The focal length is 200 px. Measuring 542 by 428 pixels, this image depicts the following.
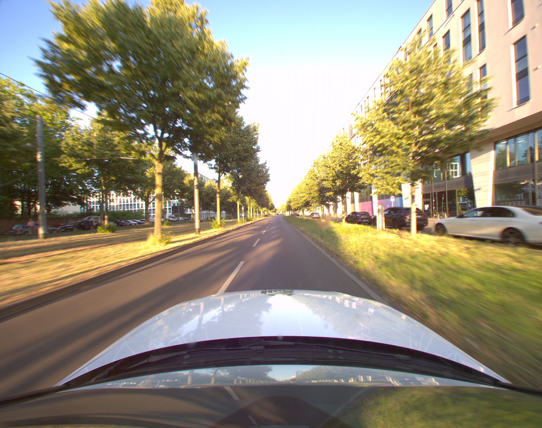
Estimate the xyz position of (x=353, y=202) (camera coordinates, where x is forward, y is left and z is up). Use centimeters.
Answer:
(5185, -2013, 260)

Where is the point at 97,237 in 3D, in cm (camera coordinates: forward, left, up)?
(1548, 1354, -185)

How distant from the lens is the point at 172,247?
8547 millimetres

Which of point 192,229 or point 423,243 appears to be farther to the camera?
point 192,229

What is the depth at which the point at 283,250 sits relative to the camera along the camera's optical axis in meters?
8.16

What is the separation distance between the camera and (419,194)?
90.0 feet

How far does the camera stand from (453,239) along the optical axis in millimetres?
8186

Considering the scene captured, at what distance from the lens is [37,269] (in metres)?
5.60

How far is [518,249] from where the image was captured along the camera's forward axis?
5828mm

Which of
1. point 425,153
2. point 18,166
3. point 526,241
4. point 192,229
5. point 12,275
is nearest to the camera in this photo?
point 12,275

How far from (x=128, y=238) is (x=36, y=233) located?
20115 millimetres

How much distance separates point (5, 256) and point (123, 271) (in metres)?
6.85

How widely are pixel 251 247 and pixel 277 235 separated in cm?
522

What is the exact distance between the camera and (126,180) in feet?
71.1

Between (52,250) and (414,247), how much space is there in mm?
15323

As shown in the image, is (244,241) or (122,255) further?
(244,241)

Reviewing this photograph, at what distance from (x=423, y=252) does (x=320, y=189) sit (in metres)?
22.7

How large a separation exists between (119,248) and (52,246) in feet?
16.1

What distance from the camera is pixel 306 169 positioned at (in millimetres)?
29335

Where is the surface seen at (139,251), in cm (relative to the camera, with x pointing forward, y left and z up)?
(788, 524, -150)

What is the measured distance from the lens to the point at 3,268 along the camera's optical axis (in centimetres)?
598

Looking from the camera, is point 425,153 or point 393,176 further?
point 393,176

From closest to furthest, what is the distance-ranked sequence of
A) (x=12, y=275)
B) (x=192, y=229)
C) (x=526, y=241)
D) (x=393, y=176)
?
(x=12, y=275) < (x=526, y=241) < (x=393, y=176) < (x=192, y=229)
